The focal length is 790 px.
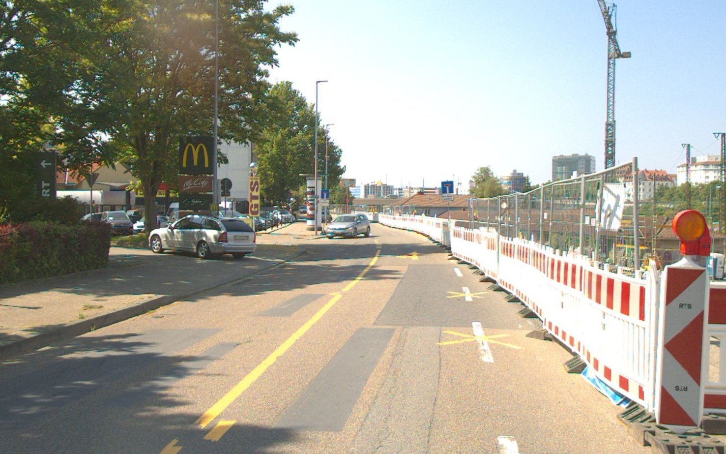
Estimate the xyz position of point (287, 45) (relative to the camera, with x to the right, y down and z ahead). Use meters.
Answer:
(-3.72, -8.49, 38.63)

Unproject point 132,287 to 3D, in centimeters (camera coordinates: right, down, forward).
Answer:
(-481, 121, 1646)

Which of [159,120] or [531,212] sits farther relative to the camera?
[159,120]

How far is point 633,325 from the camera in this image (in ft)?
21.3

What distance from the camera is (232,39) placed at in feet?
110

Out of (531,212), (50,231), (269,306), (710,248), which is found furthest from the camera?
(710,248)

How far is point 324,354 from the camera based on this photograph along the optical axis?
8820 mm

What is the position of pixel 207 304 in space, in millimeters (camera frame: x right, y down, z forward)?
(-2786, 1326, 14194)

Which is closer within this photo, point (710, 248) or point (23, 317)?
point (23, 317)

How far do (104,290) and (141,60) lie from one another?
737 inches

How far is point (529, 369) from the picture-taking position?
8065 millimetres

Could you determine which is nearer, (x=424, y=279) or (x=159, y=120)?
(x=424, y=279)

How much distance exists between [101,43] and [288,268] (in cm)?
883

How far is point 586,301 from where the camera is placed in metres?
8.27

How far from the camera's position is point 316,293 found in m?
15.9

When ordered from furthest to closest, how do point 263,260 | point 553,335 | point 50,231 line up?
point 263,260, point 50,231, point 553,335

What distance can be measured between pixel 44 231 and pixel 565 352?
11802mm

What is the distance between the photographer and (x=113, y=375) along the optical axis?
782cm

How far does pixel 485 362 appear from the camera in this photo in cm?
837

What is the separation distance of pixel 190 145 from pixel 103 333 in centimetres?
2369

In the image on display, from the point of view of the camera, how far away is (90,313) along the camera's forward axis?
39.3ft

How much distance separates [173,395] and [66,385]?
1131mm

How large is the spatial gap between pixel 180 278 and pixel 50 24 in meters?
6.87
